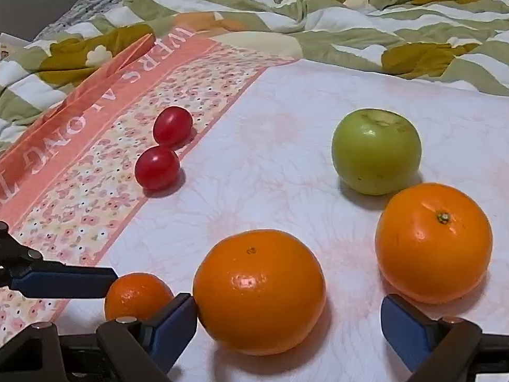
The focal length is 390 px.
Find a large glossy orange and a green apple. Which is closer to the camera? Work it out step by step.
Large glossy orange: pixel (259, 286), depth: about 15.0 cm
Green apple: pixel (377, 149), depth: about 20.2 cm
Compare the depths: 15.0 < 20.2
Answer: large glossy orange
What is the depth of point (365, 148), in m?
0.204
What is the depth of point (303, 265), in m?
0.159
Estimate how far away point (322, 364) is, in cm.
16.6
